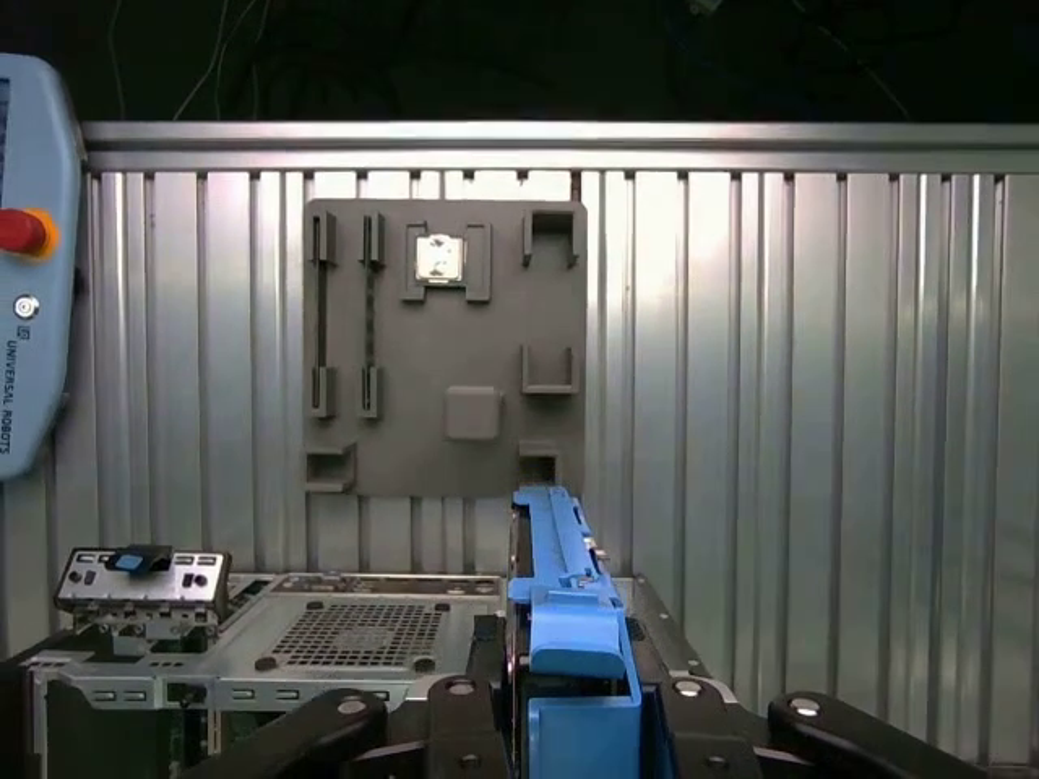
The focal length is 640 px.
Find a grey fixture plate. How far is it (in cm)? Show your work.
Location: (448, 349)
Edges: (442, 495), (445, 200)
Span in the image = sqrt((445 - 442)^2 + (495 - 200)^2) = 295 px
Actual span ≈ 21.5 cm
Distance = focal length * actual span / span in the image = 640 * 21.5 / 295 = 46.6 cm
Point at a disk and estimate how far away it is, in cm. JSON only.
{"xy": [557, 591], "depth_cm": 13.1}
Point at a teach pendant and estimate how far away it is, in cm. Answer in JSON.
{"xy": [34, 260], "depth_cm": 43.9}
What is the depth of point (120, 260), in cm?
47.4
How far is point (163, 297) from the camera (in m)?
0.475
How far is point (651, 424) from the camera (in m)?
0.478
